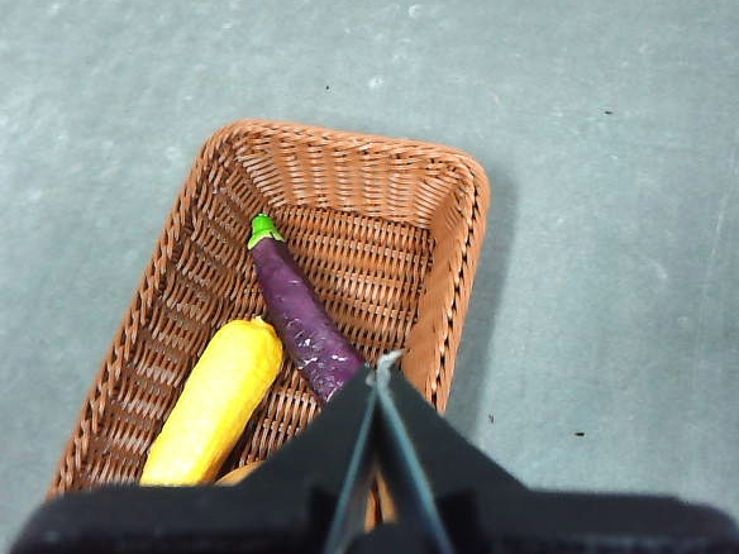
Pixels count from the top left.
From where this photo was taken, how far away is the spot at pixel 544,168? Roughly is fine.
0.42 m
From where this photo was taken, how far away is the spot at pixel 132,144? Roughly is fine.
0.47 m
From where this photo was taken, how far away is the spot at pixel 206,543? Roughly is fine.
0.05 m
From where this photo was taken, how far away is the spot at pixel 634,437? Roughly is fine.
0.34 m
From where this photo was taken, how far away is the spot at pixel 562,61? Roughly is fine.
0.46 m
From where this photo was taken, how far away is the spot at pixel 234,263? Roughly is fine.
0.40 m
